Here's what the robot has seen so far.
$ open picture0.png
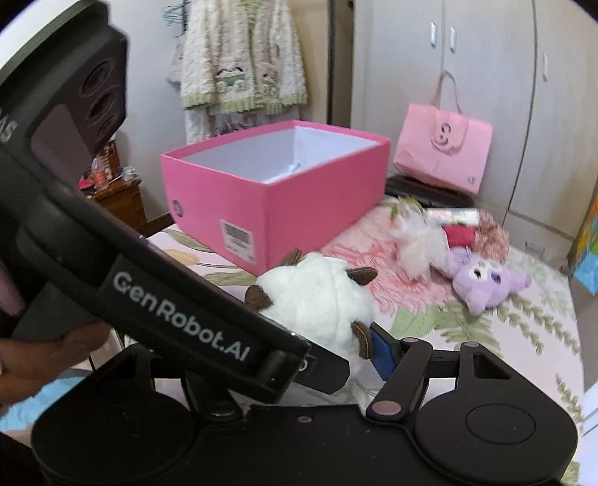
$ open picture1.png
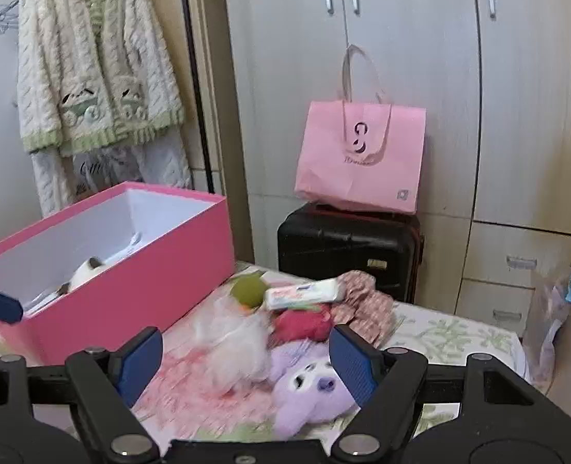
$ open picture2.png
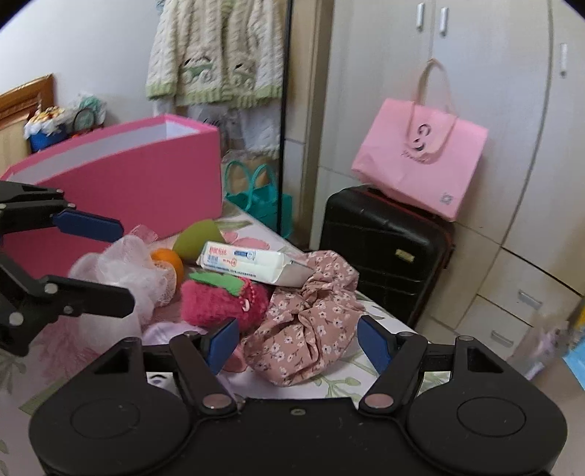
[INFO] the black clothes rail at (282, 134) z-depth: 797 mm
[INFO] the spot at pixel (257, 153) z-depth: 1247 mm
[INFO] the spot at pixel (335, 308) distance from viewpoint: 167 mm
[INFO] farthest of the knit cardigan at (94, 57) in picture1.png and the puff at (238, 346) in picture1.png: the knit cardigan
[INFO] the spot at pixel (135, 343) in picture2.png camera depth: 81 mm
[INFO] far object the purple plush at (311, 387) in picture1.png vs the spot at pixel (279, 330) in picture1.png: the spot at pixel (279, 330) in picture1.png
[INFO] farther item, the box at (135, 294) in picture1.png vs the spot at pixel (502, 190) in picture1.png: the spot at pixel (502, 190) in picture1.png
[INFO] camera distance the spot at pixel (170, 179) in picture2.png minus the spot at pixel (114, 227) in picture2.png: 86 mm
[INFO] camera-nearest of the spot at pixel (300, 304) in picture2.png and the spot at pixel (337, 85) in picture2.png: the spot at pixel (300, 304) in picture2.png
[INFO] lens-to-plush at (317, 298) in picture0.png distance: 130 mm
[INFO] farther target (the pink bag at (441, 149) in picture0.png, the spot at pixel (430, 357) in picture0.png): the pink bag at (441, 149) in picture0.png
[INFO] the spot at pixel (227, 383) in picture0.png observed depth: 65 mm
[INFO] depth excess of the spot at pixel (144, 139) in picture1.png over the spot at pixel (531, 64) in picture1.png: 457 mm
